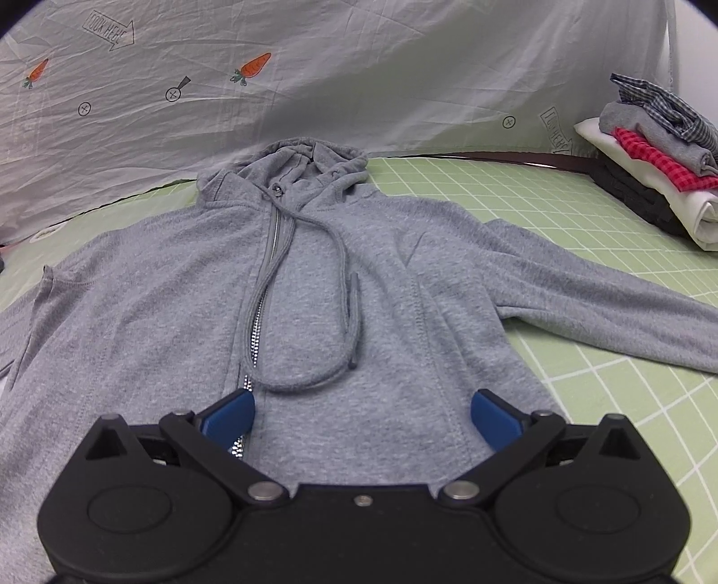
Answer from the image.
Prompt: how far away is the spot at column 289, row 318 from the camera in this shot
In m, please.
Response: 0.188

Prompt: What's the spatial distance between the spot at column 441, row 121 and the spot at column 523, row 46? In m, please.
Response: 0.225

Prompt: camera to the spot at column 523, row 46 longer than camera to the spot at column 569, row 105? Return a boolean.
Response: false

